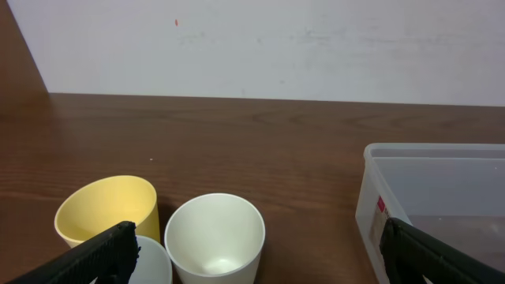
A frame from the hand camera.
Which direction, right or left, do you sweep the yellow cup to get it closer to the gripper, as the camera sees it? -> Right
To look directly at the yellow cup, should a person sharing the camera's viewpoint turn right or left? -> Left
